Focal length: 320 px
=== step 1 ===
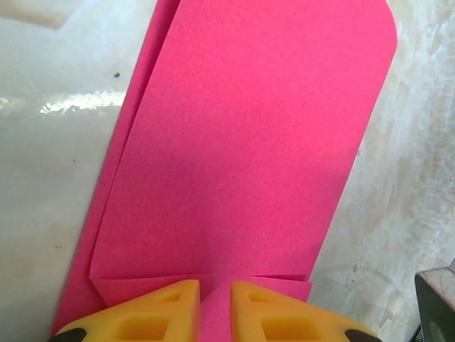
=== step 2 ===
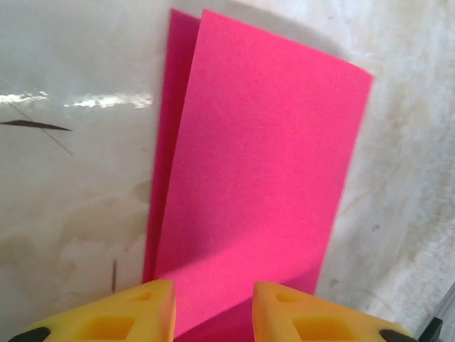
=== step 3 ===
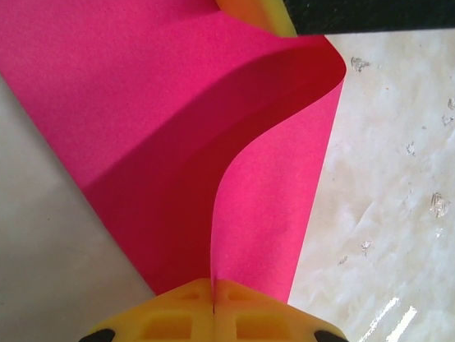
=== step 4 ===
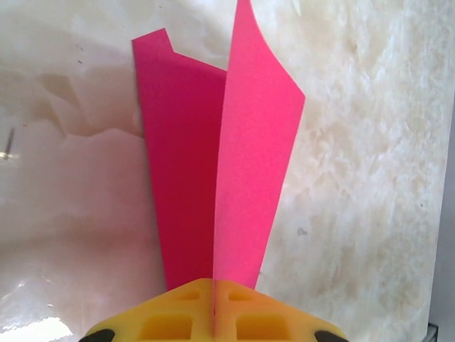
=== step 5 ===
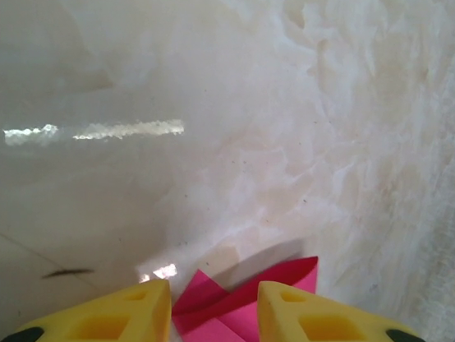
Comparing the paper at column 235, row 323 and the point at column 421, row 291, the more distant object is the point at column 421, row 291.
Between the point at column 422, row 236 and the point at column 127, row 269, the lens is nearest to the point at column 127, row 269.
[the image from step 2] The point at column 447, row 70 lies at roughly 247 millimeters from the camera.
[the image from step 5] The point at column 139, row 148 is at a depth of 90 millimeters.
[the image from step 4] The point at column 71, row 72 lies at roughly 109 millimeters from the camera.
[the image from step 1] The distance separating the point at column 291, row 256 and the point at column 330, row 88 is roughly 69 millimeters.
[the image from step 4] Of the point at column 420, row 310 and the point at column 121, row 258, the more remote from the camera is the point at column 420, row 310.
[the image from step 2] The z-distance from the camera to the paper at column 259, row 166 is 110 millimeters.
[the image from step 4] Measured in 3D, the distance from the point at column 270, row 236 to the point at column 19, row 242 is 139 millimeters.
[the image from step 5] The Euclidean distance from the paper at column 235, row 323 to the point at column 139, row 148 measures 73 millimeters.
